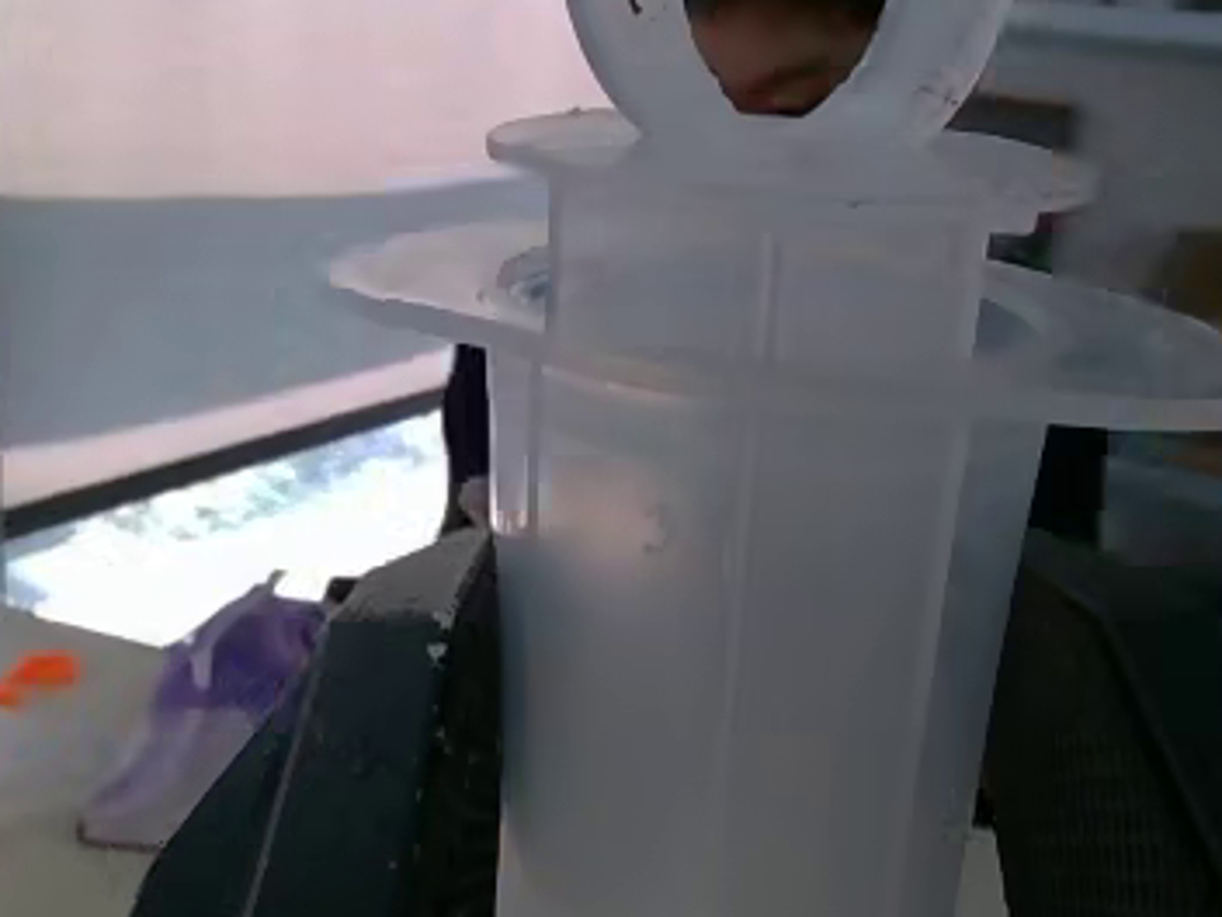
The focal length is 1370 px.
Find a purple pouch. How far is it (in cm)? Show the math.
Position in the image: (234, 665)
Edge pixels: (93, 841), (285, 598)
Apparent size = sqrt((285 - 93)^2 + (841 - 598)^2) = 310 px
Physical size: about 12.5 cm
Depth = focal length * physical size / apparent size = 1370 * 12.5 / 310 = 55.2 cm
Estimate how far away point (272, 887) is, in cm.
6.3
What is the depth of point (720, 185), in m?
0.079
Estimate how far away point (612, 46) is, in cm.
8.2
